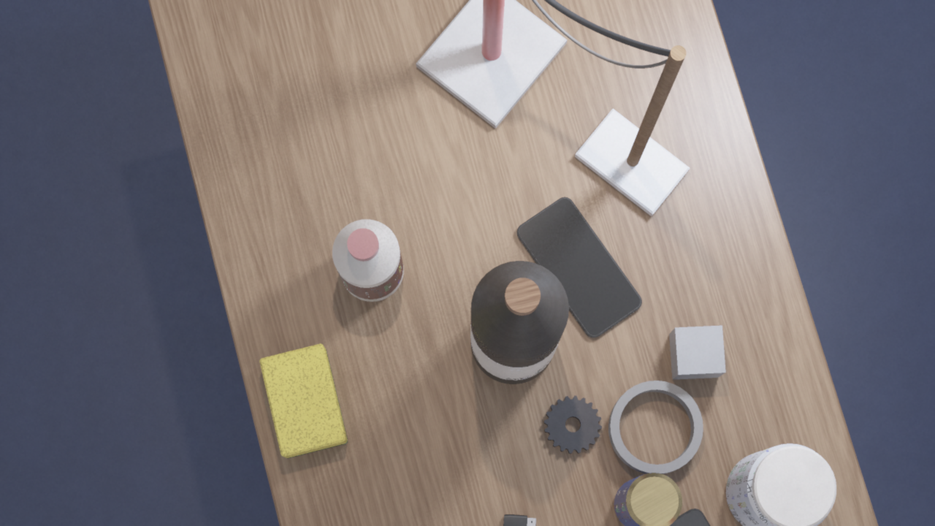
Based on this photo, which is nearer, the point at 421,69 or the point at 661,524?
the point at 661,524

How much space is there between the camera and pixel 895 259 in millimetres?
2500

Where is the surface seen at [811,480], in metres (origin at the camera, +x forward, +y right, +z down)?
(1.473, 0.320, 0.202)

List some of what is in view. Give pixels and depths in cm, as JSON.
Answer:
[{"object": "phone", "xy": [580, 267], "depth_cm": 165.4}, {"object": "can", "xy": [649, 501], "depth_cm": 148.7}]

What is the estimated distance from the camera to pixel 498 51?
166.3 centimetres

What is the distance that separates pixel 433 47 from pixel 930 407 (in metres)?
1.168

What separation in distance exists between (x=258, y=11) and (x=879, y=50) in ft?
4.039

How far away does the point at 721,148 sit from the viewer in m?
1.685

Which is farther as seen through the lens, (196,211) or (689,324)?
(196,211)

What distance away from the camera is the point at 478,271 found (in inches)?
65.43

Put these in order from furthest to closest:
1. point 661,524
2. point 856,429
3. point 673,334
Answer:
point 856,429 > point 673,334 > point 661,524

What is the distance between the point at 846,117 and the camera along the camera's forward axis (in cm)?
254.1

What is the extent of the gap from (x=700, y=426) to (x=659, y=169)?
27.2 cm

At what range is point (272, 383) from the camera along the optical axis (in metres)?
1.603

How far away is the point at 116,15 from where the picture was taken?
101.28 inches

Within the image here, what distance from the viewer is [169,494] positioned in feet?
7.993

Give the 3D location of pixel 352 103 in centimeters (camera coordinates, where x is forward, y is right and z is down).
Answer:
(169.4, -12.3, -17.1)

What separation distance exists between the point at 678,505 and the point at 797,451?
0.399 feet
